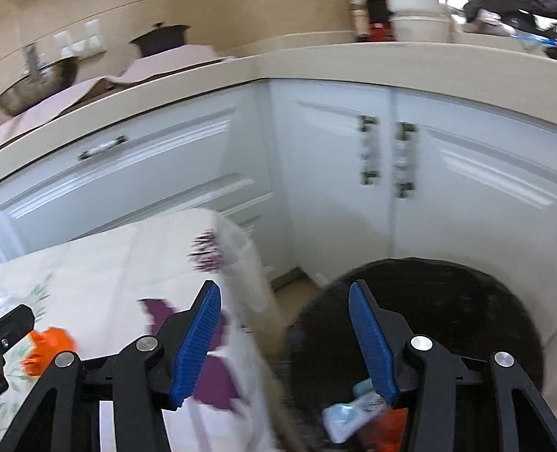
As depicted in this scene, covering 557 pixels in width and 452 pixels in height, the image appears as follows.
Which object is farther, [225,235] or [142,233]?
[225,235]

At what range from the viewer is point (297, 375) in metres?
0.252

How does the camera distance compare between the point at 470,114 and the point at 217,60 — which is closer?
the point at 470,114

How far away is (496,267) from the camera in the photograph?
31.6cm

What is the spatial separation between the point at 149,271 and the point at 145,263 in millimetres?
18

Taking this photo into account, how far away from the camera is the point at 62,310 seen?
0.250m

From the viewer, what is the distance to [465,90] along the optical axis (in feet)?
0.795

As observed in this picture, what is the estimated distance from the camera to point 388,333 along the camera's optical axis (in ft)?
0.270

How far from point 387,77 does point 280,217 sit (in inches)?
23.48

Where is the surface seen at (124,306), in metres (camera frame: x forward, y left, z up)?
(0.247, 0.147, -0.079)

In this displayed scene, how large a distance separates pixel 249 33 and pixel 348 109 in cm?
62.3

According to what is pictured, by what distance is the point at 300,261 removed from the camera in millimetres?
966

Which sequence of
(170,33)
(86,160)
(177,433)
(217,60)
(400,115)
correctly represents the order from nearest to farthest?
(177,433)
(400,115)
(86,160)
(217,60)
(170,33)

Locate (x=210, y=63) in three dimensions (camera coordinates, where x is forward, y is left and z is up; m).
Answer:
(0.611, 0.165, 0.387)

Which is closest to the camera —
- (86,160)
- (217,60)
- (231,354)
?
(231,354)

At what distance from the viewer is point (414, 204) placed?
42.3 centimetres

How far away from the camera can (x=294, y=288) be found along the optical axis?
1013 mm

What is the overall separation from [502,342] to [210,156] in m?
0.691

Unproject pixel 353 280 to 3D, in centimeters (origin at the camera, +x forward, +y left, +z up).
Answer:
(33.4, -8.7, -6.5)

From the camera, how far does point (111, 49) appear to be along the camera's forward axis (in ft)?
2.744

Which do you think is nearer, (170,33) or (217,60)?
(217,60)

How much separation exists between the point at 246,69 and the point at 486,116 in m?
0.541

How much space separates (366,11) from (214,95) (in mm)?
509
